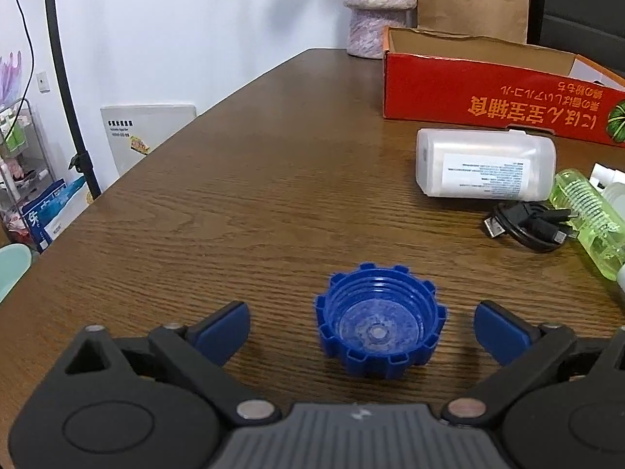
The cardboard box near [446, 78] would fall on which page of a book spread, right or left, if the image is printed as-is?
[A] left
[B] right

B

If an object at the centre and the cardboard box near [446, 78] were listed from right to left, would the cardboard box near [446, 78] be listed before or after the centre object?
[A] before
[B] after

A

